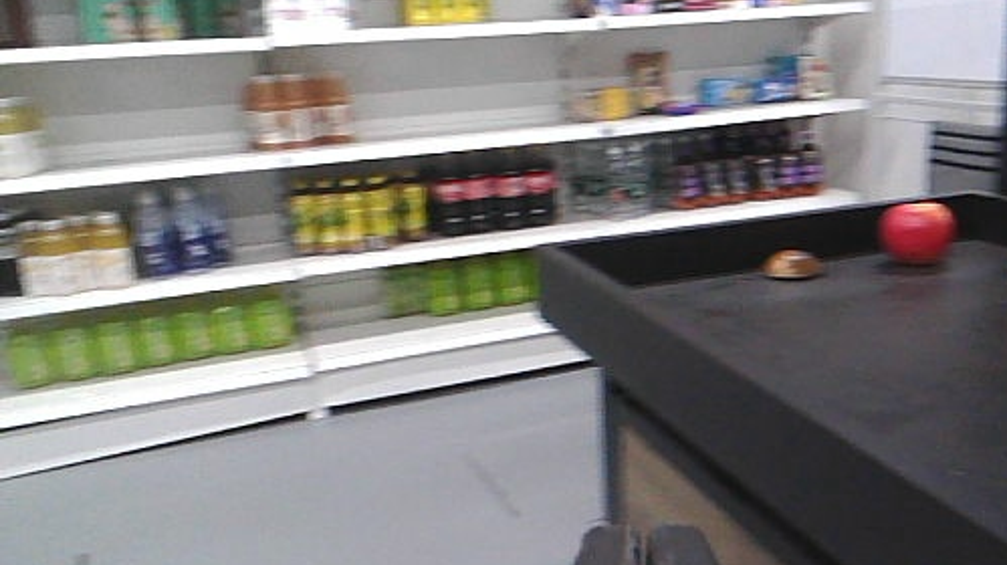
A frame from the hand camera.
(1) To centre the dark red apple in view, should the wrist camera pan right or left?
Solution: Right
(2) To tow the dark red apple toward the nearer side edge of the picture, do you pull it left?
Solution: No
